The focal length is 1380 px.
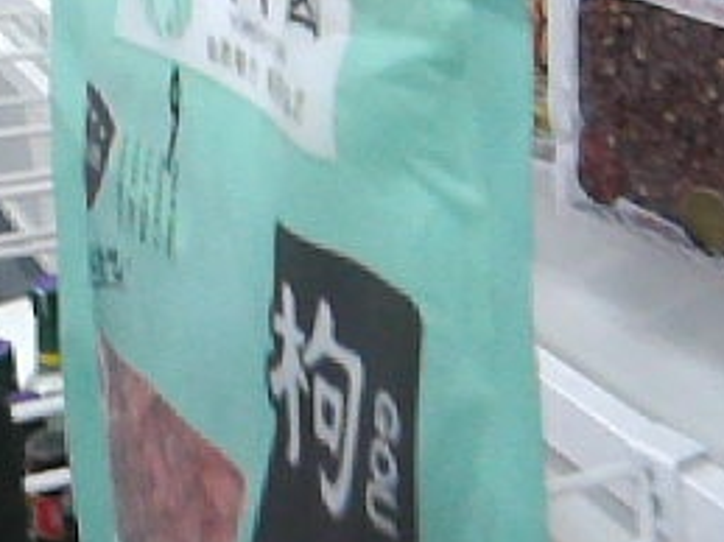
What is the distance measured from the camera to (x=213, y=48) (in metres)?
0.168

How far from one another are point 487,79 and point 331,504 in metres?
0.059

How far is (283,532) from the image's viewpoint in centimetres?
16.5

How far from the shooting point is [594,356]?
0.566 m

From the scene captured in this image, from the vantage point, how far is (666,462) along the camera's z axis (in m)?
0.501

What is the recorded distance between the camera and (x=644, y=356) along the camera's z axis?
53.6cm

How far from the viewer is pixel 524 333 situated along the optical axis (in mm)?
122

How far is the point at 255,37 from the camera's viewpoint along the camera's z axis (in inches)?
6.14

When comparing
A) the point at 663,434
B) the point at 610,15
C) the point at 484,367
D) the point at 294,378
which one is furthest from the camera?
the point at 663,434

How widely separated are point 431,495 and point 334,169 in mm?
34

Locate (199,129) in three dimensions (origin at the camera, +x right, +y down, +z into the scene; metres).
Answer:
(-0.021, -0.018, 0.173)

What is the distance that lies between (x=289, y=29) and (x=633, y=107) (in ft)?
0.921

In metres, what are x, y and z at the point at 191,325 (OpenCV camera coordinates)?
(-0.022, 0.007, 0.182)

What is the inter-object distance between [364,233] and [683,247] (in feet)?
0.952

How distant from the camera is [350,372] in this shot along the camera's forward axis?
148mm

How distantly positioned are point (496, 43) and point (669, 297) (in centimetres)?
41.6

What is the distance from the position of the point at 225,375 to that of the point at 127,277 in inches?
1.28

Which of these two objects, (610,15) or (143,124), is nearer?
(143,124)

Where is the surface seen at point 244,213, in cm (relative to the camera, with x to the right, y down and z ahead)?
(-1.4, -0.7, 16.4)

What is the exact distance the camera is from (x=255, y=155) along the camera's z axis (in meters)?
0.160

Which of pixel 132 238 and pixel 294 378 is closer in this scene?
pixel 294 378

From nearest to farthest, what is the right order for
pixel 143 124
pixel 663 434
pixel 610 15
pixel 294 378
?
pixel 294 378 < pixel 143 124 < pixel 610 15 < pixel 663 434

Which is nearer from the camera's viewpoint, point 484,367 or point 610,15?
point 484,367
